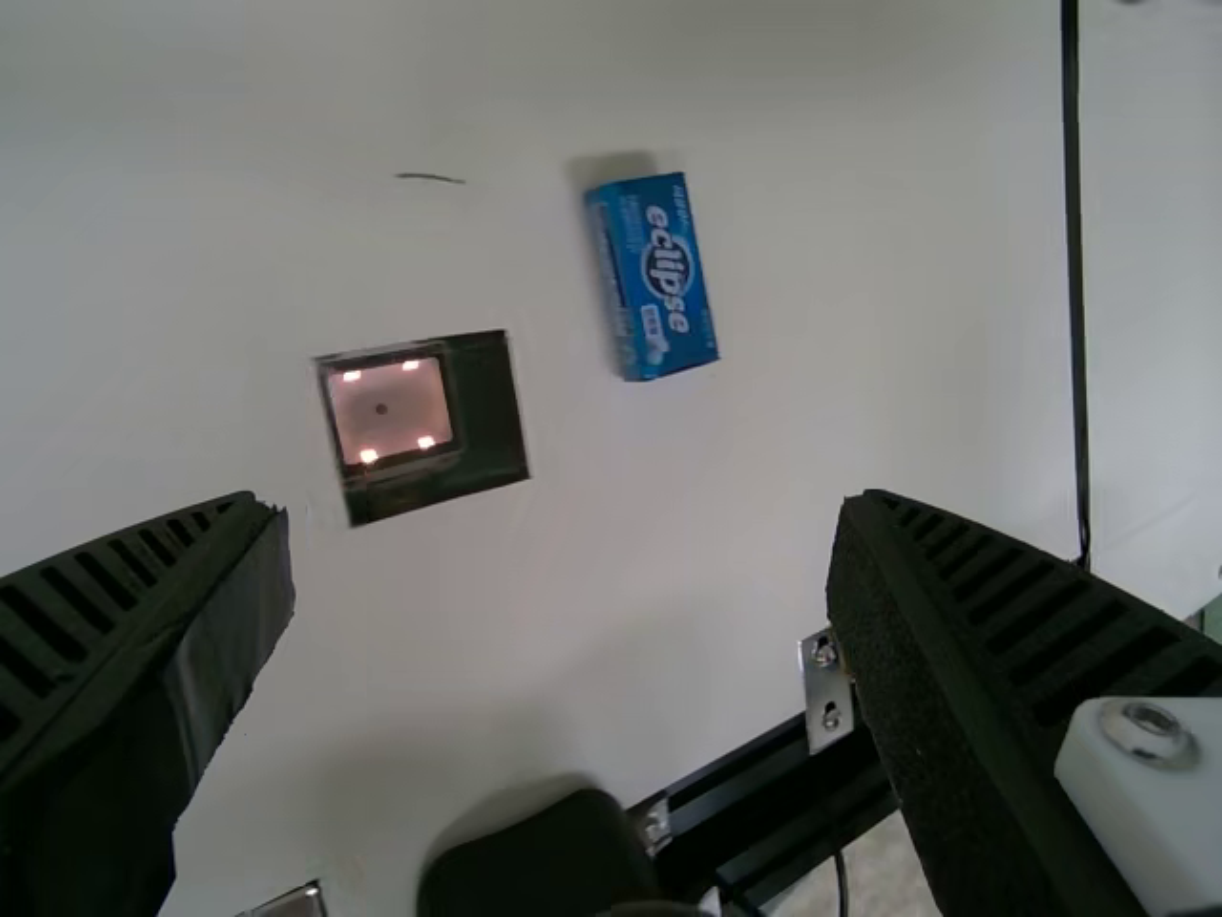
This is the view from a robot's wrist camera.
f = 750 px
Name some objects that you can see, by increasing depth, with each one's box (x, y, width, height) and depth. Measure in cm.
square black mirror: [315, 331, 214, 194], 27.1 cm
blue eclipse mint box: [584, 174, 136, 206], 28.4 cm

